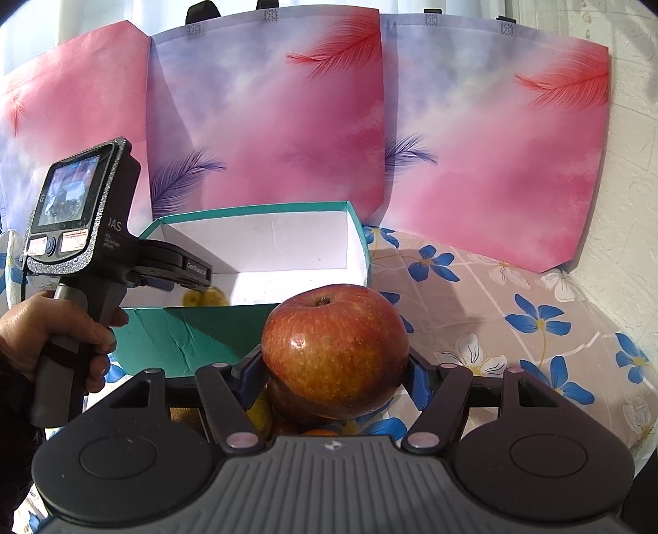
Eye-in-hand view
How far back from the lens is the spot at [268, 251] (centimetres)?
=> about 44.3 cm
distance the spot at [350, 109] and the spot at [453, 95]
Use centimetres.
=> about 17.0 cm
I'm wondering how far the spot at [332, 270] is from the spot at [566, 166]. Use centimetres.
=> about 40.3 cm
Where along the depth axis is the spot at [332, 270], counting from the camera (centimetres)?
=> about 46.1 cm
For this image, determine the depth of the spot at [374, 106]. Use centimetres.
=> about 43.9 cm
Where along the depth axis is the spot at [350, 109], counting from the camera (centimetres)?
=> about 43.7 cm
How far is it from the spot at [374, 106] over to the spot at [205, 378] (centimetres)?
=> about 48.2 cm
